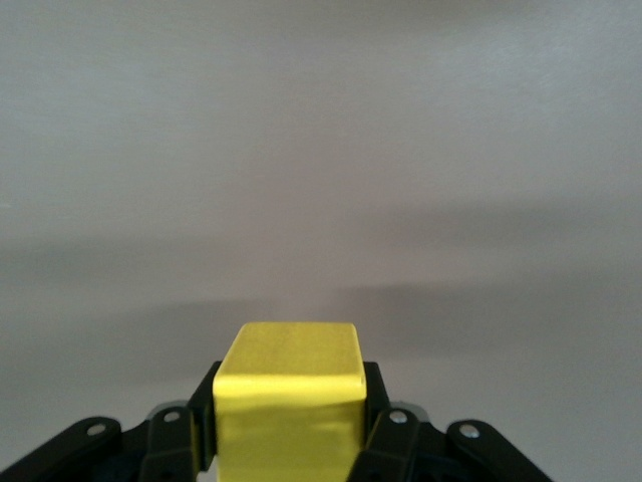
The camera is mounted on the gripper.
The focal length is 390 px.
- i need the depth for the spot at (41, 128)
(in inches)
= 9
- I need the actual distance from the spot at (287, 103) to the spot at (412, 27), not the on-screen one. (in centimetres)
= 9
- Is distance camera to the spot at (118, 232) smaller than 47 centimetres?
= Yes.
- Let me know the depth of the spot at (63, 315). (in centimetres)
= 26
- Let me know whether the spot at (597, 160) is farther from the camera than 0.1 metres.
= Yes.
